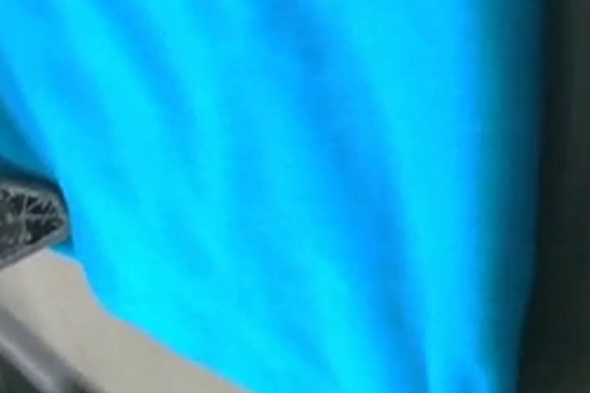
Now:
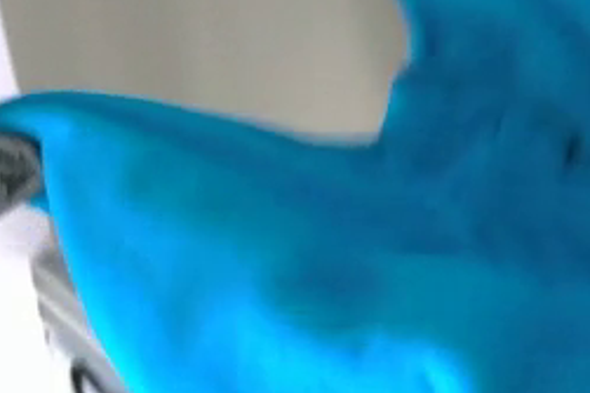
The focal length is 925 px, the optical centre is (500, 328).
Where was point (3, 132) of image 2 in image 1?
moved
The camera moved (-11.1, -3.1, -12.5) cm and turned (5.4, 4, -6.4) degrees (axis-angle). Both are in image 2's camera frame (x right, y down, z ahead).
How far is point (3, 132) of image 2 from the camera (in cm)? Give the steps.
In image 1: it moved, so can't triangulate
Depth by eye ≈ 24.5 cm
